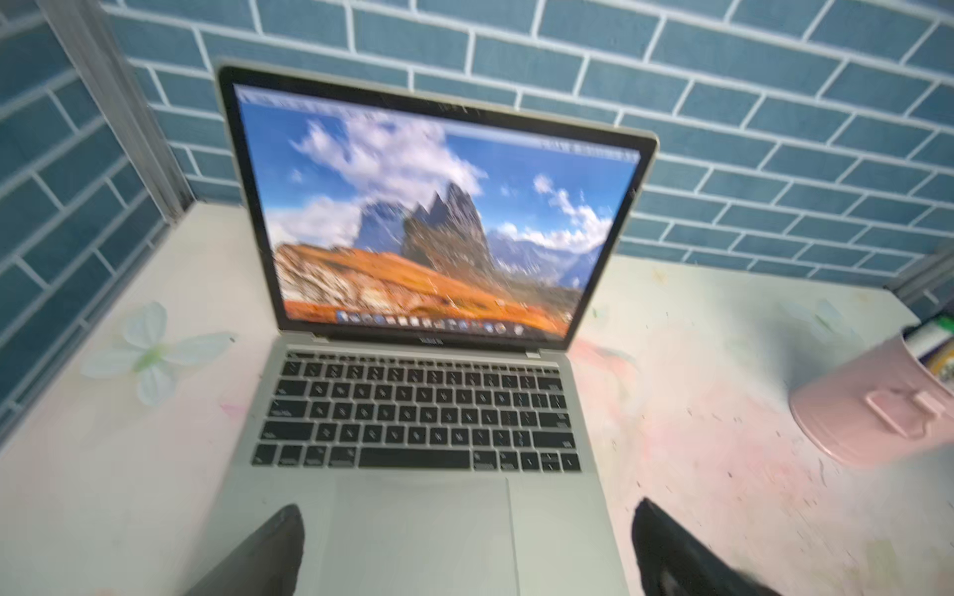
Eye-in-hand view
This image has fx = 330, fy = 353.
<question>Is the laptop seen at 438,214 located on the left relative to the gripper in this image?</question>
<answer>Yes</answer>
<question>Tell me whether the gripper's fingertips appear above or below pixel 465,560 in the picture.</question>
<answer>The gripper's fingertips appear above pixel 465,560 in the picture.</answer>
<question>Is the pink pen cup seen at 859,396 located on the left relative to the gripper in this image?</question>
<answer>No</answer>
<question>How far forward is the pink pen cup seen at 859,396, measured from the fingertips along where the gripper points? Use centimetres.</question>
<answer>The pink pen cup seen at 859,396: 19.5 centimetres.</answer>
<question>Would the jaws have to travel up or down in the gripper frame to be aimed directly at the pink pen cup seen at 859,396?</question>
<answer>Go down.</answer>
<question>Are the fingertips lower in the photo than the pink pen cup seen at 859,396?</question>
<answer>Yes.</answer>
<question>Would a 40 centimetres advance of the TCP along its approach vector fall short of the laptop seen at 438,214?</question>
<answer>No</answer>
